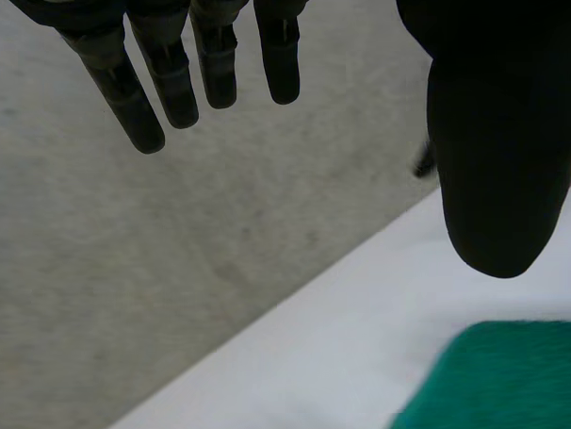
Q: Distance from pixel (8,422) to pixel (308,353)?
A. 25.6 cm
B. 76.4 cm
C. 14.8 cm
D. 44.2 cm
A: D
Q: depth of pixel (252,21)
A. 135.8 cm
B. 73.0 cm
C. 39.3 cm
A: B
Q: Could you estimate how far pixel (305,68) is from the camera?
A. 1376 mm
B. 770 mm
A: B
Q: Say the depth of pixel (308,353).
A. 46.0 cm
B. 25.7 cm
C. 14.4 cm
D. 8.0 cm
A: A
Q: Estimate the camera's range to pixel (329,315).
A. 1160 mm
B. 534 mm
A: B
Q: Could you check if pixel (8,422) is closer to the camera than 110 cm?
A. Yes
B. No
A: A
